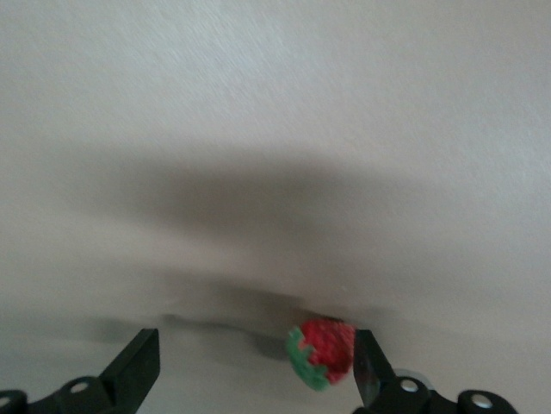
To line up with the single strawberry @ (321, 352), the gripper must shift right.
The scene depth at the single strawberry @ (321, 352) is 5.8 inches.
